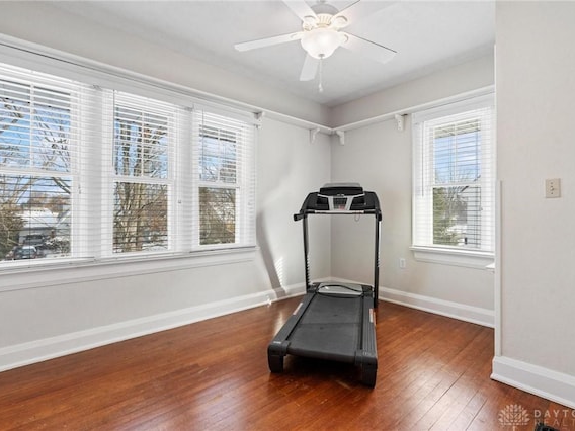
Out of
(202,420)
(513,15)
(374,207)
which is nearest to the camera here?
(202,420)

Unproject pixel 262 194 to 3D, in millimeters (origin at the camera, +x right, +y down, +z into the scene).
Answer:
(-309, -259, 3791)

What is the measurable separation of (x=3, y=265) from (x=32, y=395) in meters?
0.95

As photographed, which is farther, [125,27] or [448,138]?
[448,138]

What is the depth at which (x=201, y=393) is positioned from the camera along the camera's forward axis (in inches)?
75.3

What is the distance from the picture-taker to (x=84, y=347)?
251 cm

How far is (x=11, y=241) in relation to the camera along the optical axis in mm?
2270

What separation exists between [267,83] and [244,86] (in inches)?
14.0

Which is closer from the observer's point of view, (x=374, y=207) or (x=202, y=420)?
(x=202, y=420)

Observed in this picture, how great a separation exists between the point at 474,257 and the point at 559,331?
138 centimetres

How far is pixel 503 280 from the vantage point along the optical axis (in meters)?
2.06

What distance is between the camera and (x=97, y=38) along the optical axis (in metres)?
2.61

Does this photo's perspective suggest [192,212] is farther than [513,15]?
Yes

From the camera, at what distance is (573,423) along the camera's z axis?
1.62m

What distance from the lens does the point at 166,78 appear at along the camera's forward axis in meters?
3.01

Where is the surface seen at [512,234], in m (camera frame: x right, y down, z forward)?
(1.50, 0.12, 2.02)

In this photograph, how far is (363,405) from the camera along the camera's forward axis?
178 cm

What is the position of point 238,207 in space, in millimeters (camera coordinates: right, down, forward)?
(-587, -91, 3625)

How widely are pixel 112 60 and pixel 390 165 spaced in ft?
10.6

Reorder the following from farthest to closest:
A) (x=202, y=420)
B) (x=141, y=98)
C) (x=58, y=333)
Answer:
1. (x=141, y=98)
2. (x=58, y=333)
3. (x=202, y=420)

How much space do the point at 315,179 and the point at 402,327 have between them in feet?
7.55

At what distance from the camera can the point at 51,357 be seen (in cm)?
236

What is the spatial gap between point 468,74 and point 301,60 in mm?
1790
